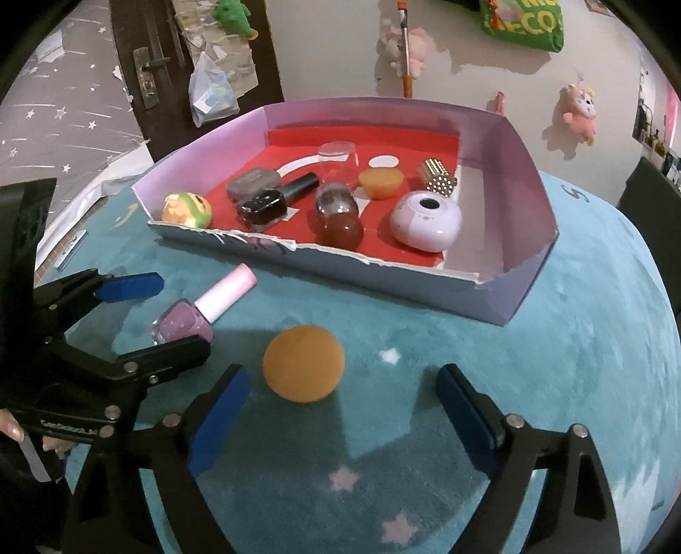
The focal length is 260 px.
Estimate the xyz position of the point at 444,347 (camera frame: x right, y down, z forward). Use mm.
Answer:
(53, 26, 125)

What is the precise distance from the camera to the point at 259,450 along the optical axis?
0.337 feet

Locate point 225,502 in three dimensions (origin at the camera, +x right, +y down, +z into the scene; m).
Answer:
(-0.055, 0.098, 0.086)

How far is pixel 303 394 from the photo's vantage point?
109 mm

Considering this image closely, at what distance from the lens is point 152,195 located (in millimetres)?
199

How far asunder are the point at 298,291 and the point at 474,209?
0.525 feet

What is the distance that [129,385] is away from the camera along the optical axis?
7.9 centimetres

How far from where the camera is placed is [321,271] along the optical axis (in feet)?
0.49

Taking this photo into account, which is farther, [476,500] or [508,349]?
[508,349]

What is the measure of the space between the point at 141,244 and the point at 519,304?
345mm

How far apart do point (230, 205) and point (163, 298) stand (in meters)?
0.12

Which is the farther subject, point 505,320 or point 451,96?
point 451,96

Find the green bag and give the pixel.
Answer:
(525, 18)

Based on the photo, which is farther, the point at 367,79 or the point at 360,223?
the point at 367,79

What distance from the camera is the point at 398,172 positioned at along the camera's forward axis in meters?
0.20

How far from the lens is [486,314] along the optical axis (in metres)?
0.12

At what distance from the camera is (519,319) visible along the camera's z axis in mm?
126

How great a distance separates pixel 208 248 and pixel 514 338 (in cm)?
22.7
